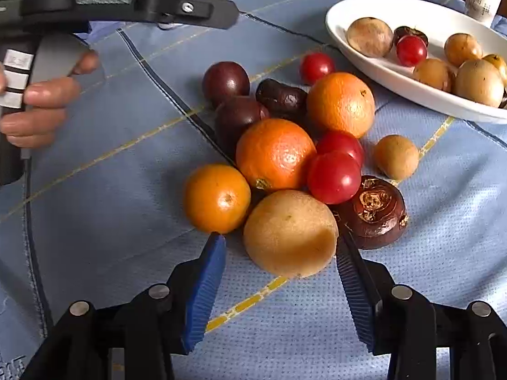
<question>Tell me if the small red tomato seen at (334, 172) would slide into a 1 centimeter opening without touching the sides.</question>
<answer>no</answer>
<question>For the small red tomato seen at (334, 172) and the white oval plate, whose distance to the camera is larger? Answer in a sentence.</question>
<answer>Comparing the white oval plate and the small red tomato seen at (334, 172), the more distant object is the white oval plate.</answer>
